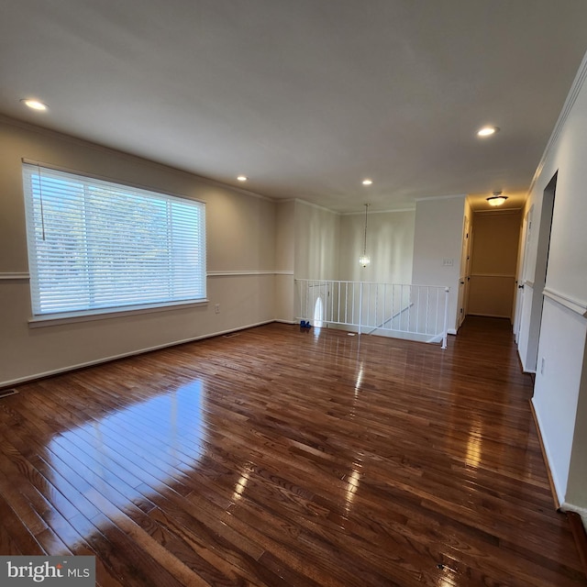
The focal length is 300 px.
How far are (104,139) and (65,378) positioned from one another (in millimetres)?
2512

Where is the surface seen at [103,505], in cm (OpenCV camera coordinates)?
(-95, 106, 149)

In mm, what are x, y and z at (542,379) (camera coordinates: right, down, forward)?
(1954, 673, 2350)

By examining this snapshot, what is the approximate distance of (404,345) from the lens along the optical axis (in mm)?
4531

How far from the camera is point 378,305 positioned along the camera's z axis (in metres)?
7.71

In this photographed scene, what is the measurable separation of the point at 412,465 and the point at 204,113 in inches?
120

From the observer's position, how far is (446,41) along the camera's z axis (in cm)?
166

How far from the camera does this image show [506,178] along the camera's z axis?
4.17 m

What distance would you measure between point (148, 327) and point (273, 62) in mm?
3332

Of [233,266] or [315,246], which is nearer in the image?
[233,266]

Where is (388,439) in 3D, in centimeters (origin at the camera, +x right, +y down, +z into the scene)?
(66, 102, 209)

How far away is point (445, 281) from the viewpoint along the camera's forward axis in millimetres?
5277

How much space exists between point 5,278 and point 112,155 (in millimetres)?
1693

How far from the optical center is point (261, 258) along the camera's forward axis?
5.76 m

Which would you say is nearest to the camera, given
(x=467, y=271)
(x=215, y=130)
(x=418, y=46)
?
(x=418, y=46)

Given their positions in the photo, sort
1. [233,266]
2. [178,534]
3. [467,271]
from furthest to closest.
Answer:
[467,271]
[233,266]
[178,534]

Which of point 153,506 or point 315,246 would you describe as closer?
point 153,506

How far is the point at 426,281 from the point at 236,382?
4024 millimetres

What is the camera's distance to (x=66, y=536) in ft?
4.33

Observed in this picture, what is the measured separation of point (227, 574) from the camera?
117 cm

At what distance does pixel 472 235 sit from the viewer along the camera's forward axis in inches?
283

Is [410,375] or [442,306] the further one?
[442,306]

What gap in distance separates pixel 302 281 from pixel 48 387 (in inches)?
167
